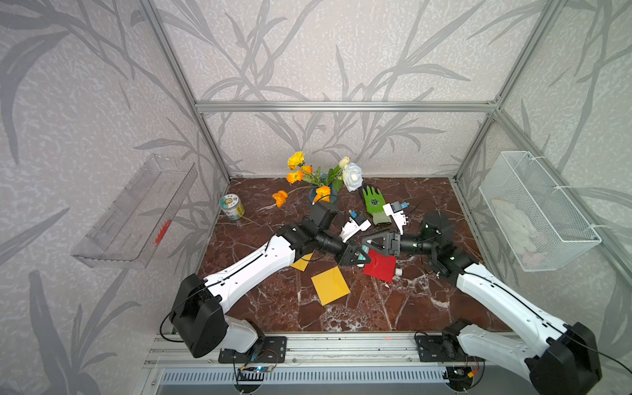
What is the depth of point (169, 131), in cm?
85.1
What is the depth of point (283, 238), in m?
0.550
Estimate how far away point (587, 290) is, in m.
0.648
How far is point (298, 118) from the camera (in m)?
1.027
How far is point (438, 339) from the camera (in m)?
0.762
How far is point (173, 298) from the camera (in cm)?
86.2
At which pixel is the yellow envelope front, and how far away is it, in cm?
(330, 285), 88.6 cm
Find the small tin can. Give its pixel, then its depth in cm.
(231, 203), 101.5 cm
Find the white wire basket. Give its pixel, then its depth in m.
(547, 228), 0.619 m
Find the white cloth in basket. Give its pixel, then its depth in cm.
(519, 230), 77.6 cm
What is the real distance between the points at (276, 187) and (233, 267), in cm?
75.5
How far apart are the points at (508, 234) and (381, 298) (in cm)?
46.4
